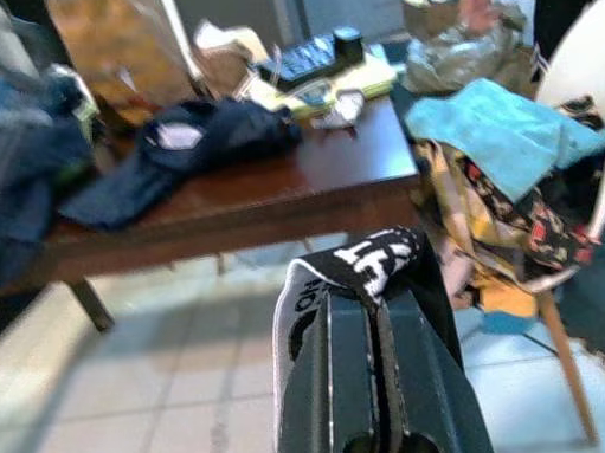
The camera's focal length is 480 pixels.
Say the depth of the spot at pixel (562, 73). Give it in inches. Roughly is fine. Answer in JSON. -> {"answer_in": 32}
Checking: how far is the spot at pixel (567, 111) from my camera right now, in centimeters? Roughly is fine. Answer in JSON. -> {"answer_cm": 73}
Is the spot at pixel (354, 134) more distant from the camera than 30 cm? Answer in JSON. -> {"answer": true}
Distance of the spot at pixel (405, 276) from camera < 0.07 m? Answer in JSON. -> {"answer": false}
